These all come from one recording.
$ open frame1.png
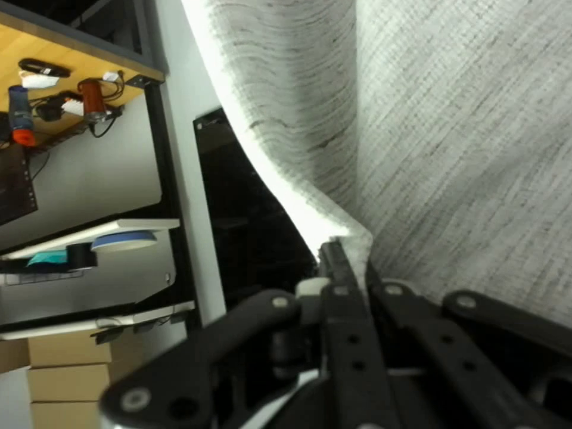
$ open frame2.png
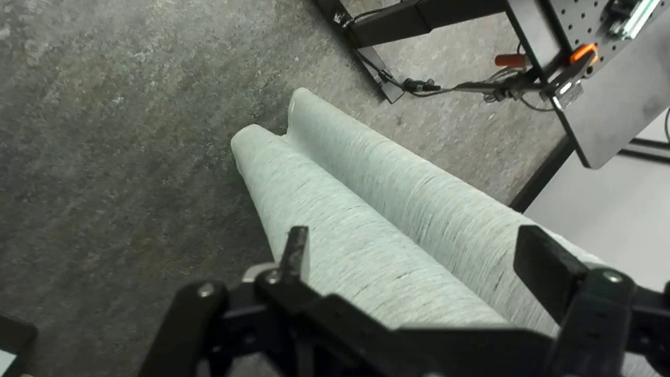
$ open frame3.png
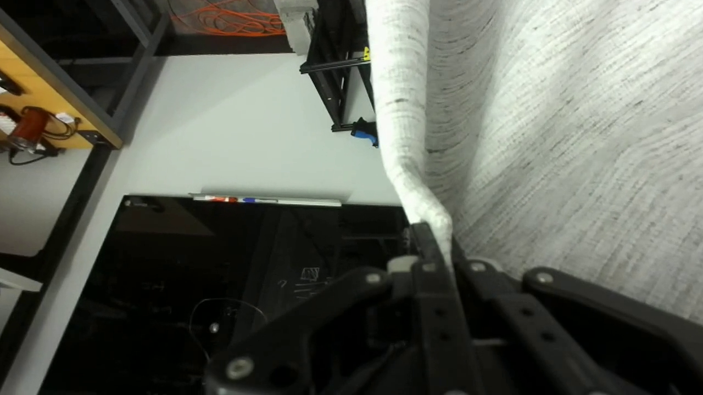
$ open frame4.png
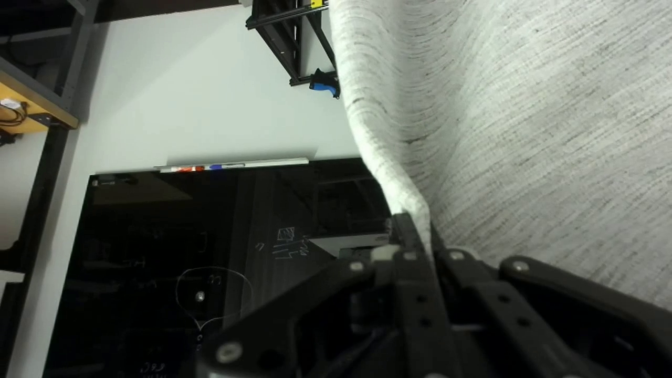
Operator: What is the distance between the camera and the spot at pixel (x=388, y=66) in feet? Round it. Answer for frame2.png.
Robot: 5 feet
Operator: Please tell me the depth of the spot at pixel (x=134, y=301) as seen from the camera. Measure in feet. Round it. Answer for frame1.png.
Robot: 6 feet
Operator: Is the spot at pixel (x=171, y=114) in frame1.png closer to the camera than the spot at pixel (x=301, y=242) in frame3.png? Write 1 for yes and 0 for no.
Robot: 0
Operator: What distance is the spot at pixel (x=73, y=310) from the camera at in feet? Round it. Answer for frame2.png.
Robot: 5 feet
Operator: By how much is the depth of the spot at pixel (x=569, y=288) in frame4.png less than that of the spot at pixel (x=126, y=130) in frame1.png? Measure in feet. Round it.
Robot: 6 feet
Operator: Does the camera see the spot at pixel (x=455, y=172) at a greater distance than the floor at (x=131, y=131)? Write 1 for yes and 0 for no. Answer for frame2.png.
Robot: 1
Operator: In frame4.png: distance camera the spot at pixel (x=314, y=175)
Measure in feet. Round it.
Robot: 5 feet
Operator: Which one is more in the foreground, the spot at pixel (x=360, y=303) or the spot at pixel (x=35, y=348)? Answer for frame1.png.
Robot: the spot at pixel (x=360, y=303)
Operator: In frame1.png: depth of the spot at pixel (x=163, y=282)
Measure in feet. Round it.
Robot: 6 feet
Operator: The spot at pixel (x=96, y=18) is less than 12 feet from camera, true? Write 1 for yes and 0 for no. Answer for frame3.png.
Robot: 1
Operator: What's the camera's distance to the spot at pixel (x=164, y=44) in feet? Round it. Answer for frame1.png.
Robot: 7 feet
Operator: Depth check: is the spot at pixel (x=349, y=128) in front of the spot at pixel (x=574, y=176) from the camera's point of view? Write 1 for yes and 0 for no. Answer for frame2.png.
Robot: 1
